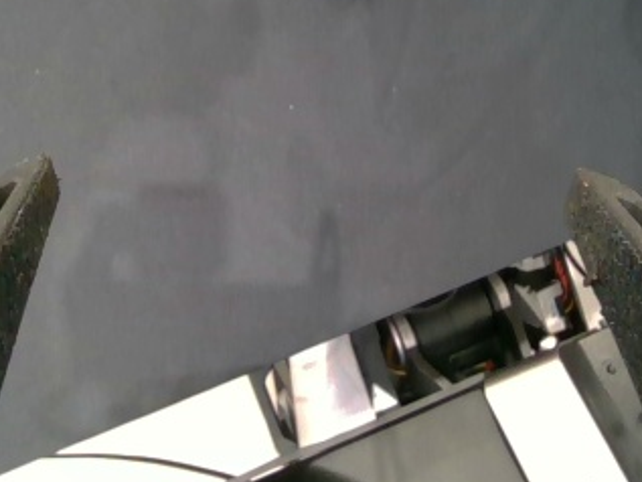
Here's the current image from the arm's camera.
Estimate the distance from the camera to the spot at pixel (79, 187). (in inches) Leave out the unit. 11.8
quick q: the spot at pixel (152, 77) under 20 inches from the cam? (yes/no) Yes
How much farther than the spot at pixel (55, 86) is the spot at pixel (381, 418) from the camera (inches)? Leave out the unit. 4.2
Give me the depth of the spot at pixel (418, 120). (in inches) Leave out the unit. 13.3
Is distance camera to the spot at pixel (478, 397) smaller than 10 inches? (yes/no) No
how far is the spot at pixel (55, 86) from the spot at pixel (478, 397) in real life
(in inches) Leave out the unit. 11.6
